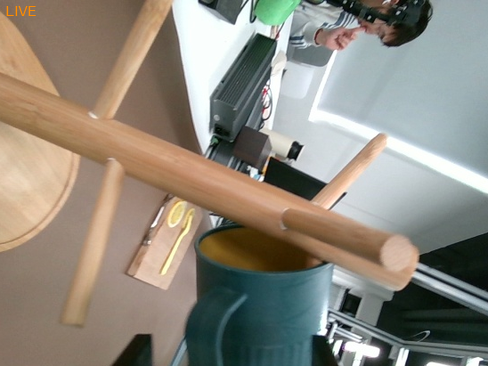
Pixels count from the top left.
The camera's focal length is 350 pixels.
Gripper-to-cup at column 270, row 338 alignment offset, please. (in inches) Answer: right by 0.7, up by 0.1
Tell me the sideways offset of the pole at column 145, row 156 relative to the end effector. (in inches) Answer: left by 1.7
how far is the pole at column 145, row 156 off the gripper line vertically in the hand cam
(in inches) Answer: up by 3.6
